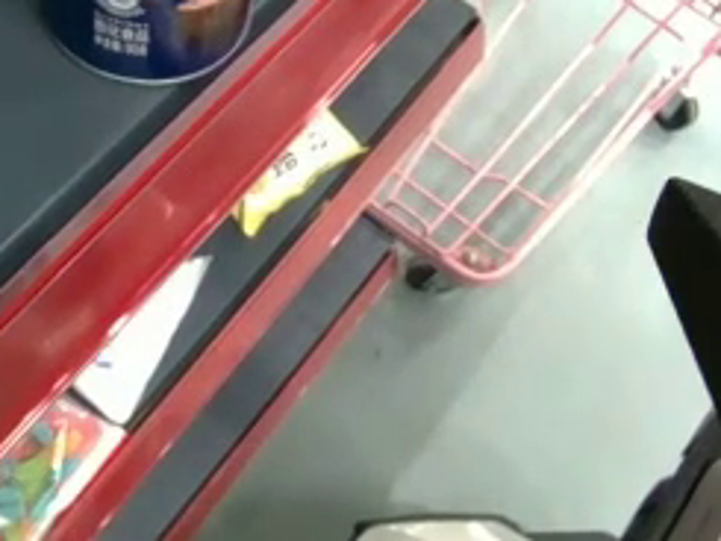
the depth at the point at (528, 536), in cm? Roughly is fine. 106 cm.
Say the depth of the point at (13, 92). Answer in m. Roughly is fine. 0.28 m.
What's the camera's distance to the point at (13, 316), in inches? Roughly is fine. 10 in.
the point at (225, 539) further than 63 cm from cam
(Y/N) Y.
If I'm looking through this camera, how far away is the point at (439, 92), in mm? 908 mm.
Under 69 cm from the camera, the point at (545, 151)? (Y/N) N.
